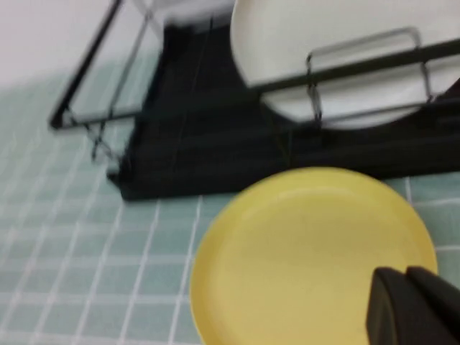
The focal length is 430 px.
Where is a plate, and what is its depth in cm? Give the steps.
Location: (286, 259)
Edges: (196, 256), (435, 256)
Size in pixels = 435 - 196 = 239 px
Physical size ≈ 19.5 cm
Depth = focal length × physical size / size in pixels = 430 × 19.5 / 239 = 35.1 cm
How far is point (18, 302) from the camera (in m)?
0.478
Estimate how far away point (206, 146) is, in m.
0.493
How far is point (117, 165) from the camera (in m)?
0.550
